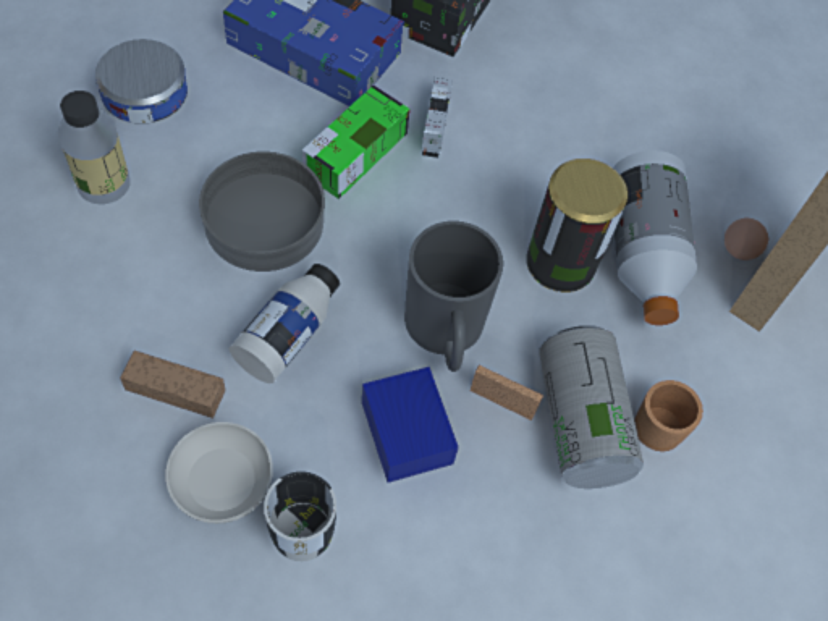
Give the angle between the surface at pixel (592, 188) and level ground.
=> 0°
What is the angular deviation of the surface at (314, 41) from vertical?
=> 90°
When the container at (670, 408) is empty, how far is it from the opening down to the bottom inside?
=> 0.042 meters
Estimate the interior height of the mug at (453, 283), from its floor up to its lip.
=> 0.093 meters
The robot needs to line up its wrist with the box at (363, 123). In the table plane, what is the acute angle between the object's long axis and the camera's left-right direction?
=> 52°
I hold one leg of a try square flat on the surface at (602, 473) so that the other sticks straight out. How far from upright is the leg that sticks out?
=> 90°
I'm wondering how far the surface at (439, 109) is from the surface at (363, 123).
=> 0.077 meters
